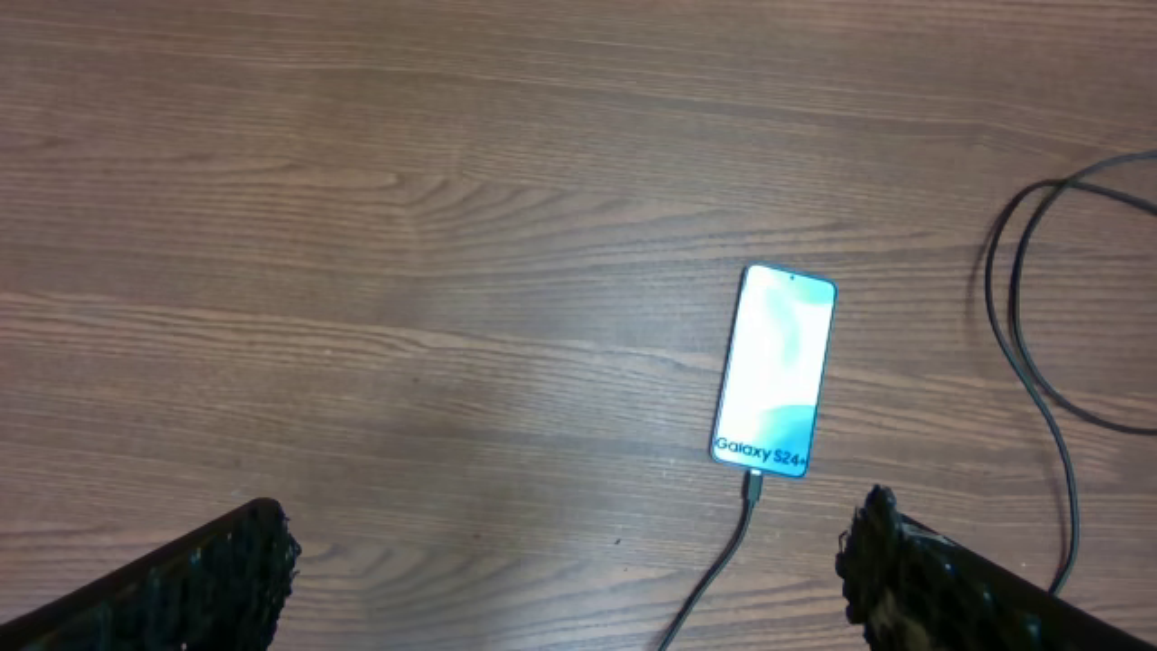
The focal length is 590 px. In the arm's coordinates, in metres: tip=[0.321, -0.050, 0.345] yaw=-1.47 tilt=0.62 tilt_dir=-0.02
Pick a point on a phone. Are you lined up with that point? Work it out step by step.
Phone: at (781, 333)
Going straight down, the gripper lands at: (537, 444)
Error right in the image ≈ 0.188 m
Error up in the image ≈ 0.086 m
Image right, in the arm's axes = (cos(yaw), sin(yaw)) = (cos(-1.47), sin(-1.47)) = (0.101, -0.995)
Image up, in the arm's axes = (-sin(yaw), cos(yaw)) = (0.995, 0.101)
Move = error right · image right + error up · image up = 0.188 · (0.101, -0.995) + 0.086 · (0.995, 0.101) = (0.105, -0.178) m
Target = tip + move = (0.321, -0.050) + (0.105, -0.178) = (0.426, -0.228) m
Length of the move = √(0.105² + (-0.178)²) = 0.207 m
Lined up (within 0.02 m)? 0.207 ≥ 0.02, so no
